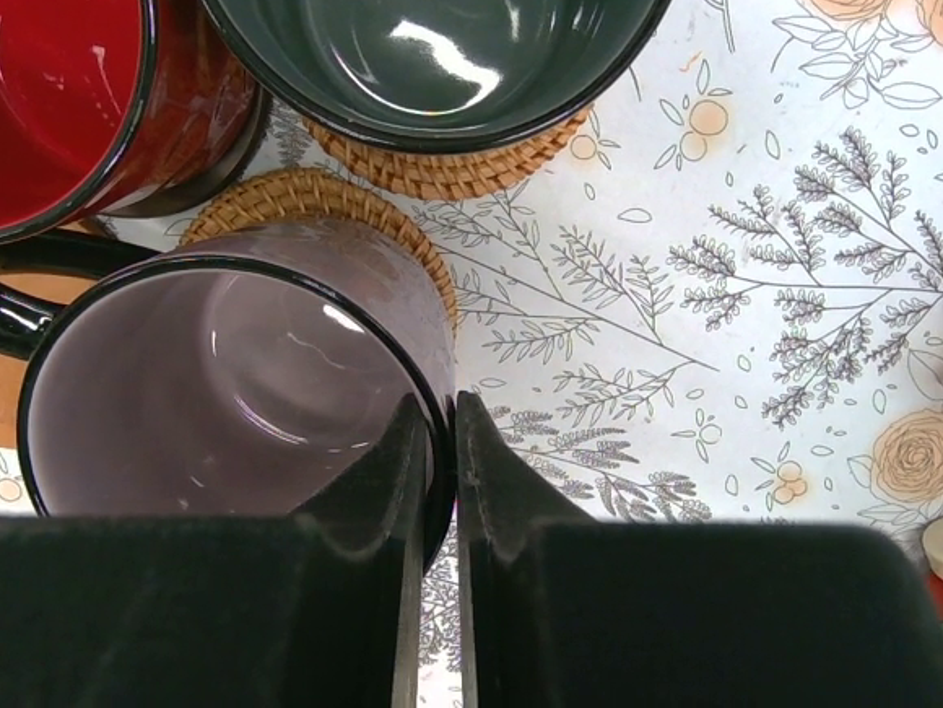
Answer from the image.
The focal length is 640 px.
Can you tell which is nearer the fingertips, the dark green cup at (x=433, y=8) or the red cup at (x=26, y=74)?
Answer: the dark green cup
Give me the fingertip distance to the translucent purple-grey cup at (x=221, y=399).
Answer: about 2.8 inches
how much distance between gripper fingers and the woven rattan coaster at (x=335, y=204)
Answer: about 3.5 inches
